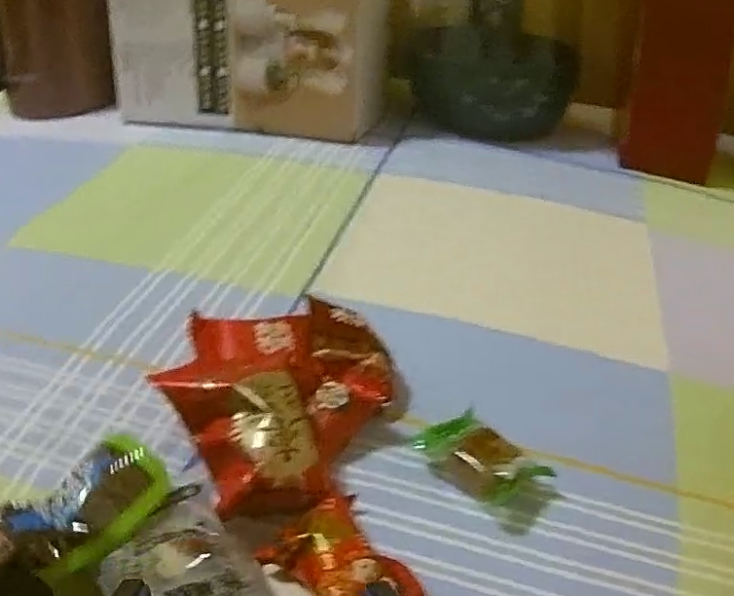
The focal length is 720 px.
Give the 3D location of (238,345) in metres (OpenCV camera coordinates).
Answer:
(-0.046, 0.017, 0.261)

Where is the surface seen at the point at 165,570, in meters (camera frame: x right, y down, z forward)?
(-0.054, 0.073, 0.183)

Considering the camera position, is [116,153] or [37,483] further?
[116,153]

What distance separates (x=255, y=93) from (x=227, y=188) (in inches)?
3.70

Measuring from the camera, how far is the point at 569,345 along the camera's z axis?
12.43 inches

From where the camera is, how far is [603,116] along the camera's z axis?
1.875 ft

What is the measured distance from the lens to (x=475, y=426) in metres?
0.249

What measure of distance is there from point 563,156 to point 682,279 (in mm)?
156

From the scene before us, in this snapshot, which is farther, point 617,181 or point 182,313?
point 617,181

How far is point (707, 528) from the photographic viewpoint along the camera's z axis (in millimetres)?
230

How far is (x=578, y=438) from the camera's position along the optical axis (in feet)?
0.870

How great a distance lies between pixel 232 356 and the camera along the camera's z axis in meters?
0.257

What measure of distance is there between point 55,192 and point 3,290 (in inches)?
4.51

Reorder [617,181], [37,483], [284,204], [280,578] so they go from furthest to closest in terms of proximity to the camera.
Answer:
[617,181], [284,204], [37,483], [280,578]

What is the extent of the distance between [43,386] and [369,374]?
13.7 centimetres

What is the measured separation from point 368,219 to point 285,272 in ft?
0.228

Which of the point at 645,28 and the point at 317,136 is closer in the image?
the point at 645,28

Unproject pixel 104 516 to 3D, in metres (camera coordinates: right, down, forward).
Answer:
(-0.073, 0.061, 0.189)

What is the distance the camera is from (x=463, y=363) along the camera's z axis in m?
0.301

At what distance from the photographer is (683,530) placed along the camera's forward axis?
229 millimetres

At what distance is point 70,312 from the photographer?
32.5cm

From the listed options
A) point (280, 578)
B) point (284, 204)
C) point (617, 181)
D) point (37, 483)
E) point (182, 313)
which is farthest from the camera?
point (617, 181)

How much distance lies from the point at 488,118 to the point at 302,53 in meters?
0.132
